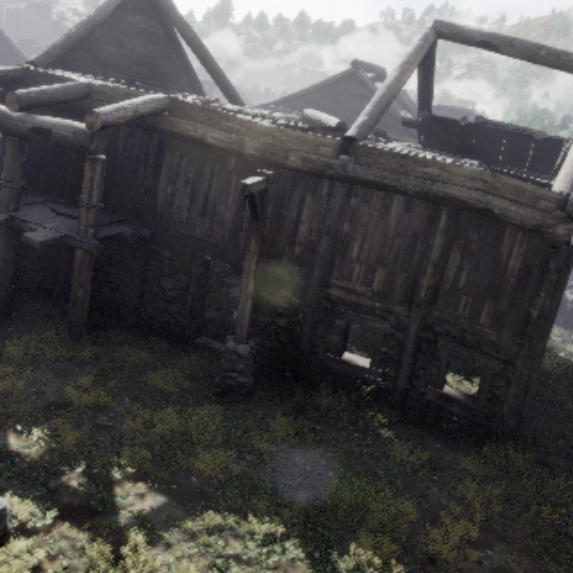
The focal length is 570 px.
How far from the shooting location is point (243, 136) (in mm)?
13662

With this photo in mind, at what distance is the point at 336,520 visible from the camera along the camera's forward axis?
29.3 feet

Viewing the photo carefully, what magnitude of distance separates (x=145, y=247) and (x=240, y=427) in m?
6.01

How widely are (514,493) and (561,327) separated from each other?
87.8 feet

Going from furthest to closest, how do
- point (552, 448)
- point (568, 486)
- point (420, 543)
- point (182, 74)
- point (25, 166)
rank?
point (182, 74) > point (25, 166) > point (552, 448) > point (568, 486) > point (420, 543)

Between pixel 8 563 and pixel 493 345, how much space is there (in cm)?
972

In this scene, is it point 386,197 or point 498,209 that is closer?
point 498,209

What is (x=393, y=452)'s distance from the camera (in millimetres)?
10991

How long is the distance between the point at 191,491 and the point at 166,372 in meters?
4.51

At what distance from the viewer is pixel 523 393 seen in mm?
11856

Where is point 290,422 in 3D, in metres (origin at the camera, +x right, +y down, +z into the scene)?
(0.08, 2.84, 11.58)

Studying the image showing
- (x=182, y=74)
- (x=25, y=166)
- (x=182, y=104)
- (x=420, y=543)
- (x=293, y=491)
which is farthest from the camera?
(x=182, y=74)

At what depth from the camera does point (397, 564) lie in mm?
7928

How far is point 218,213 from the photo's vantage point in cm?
1418

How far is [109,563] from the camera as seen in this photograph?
7162 mm

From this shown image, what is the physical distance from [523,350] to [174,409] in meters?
7.33

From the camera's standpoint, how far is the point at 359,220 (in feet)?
42.2

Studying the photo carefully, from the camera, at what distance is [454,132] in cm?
1921

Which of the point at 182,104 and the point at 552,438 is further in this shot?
the point at 182,104

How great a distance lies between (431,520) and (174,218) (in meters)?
9.39

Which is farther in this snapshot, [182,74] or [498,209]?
[182,74]

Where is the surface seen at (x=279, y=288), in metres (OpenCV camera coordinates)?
(-0.16, 0.10, 13.81)

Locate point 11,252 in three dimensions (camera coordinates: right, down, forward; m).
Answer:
(-6.67, -0.76, 14.17)
